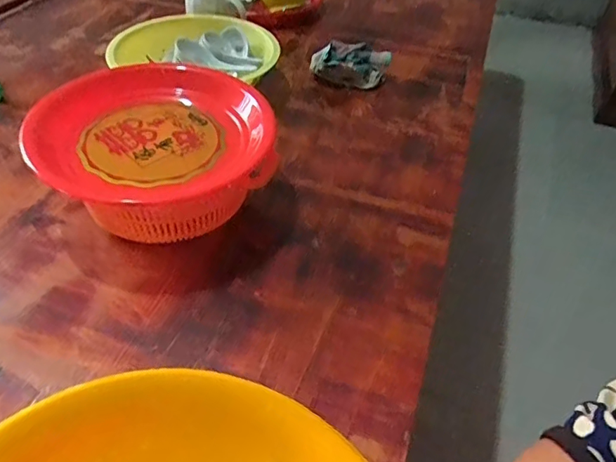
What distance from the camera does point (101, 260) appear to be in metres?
0.533

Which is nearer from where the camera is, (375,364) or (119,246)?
(375,364)

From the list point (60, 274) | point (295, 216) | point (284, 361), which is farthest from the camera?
point (295, 216)

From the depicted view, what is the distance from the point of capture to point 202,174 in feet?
1.737

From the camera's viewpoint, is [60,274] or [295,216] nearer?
[60,274]

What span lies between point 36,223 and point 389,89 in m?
0.541

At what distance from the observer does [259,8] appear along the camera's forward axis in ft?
3.190

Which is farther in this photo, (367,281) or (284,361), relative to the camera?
(367,281)

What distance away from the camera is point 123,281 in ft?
1.697

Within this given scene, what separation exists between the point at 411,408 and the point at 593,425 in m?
0.182

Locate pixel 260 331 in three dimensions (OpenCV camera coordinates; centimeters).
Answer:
(-4.4, 9.5, 47.7)

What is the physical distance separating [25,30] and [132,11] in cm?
19.9

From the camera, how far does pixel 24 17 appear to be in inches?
38.52

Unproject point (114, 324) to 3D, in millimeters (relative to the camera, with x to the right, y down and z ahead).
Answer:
(-184, 89, 479)

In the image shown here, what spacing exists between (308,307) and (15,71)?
653 millimetres

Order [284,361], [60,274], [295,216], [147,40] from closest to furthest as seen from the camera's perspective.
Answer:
[284,361]
[60,274]
[295,216]
[147,40]

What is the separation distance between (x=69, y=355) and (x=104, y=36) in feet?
2.241

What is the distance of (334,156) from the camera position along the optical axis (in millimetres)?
669

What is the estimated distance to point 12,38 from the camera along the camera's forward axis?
0.926 m

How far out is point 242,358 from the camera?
45.5 cm

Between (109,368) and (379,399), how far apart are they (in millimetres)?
238

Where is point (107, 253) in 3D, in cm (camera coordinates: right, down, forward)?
(-21.4, 2.4, 53.9)

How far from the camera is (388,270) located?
1.773 feet
